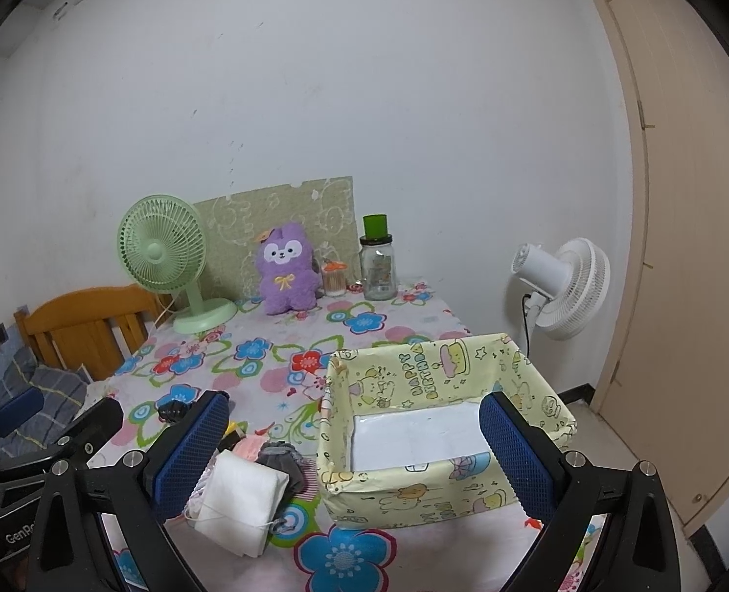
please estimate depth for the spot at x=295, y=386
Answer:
41.2 cm
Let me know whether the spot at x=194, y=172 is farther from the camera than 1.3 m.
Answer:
no
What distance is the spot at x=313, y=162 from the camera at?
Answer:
68.8 cm
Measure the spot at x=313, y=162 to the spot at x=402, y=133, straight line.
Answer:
23.6 cm
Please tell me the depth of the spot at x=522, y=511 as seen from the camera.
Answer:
19.1 cm
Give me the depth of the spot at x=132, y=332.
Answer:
74.0 cm
